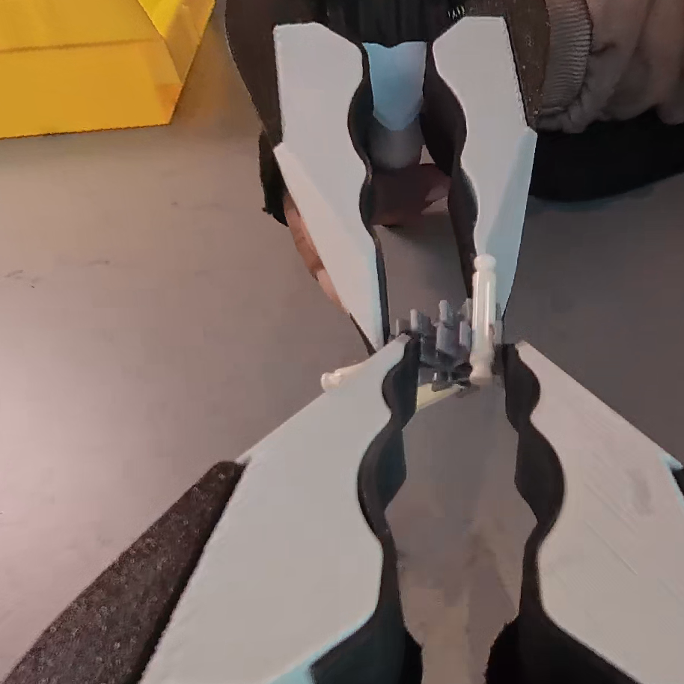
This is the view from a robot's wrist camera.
From where the picture was taken, point (173, 679) is about 6.7 cm away.
The estimated distance from point (173, 679) to point (630, 111) is 33.0 cm.
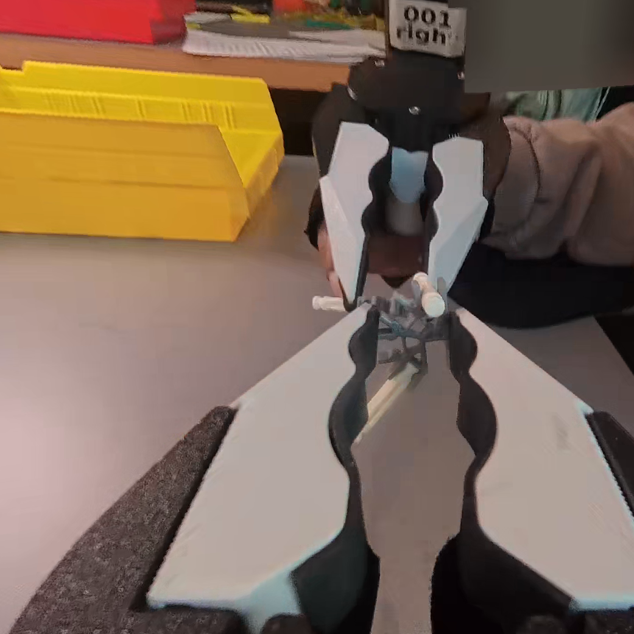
From where the picture was taken, point (457, 118) is about 24.2 cm away.
The estimated distance from point (457, 118) to point (422, 118) is 1.7 cm.
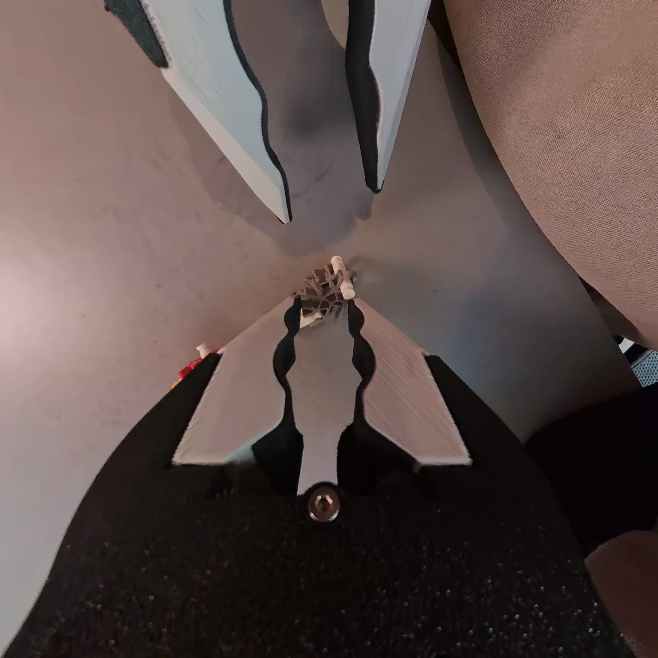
From where the picture was taken, point (374, 358) is about 9.5 cm away.
The estimated distance from point (105, 284) to point (625, 492) is 33.4 cm.
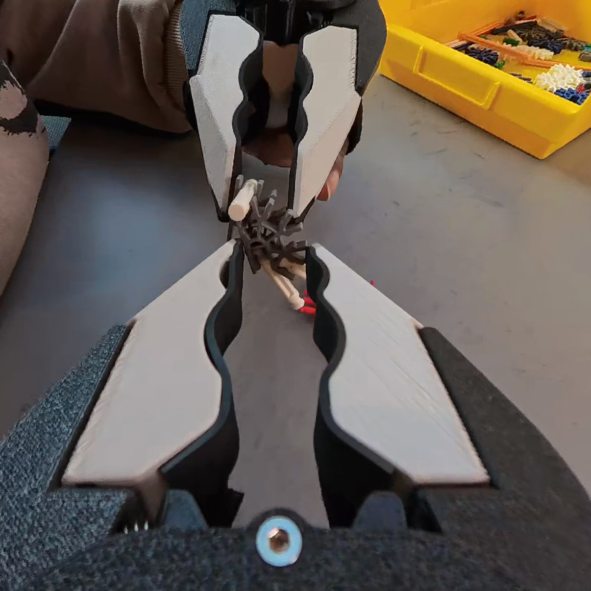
From where the picture was taken, point (430, 277) is about 25.4 cm away.
The estimated distance from point (139, 272) to point (77, 181) is 10.5 cm.
